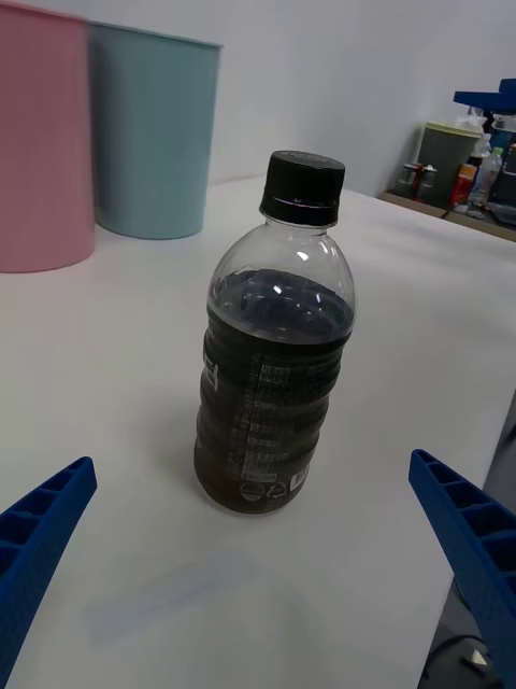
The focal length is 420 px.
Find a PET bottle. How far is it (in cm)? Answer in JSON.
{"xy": [274, 355], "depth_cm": 17.5}
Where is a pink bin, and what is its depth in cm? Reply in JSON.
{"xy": [37, 141], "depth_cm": 37.6}
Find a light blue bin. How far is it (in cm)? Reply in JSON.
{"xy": [151, 135], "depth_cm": 48.2}
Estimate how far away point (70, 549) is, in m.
0.205
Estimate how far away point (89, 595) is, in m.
0.189
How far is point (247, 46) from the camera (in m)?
0.733
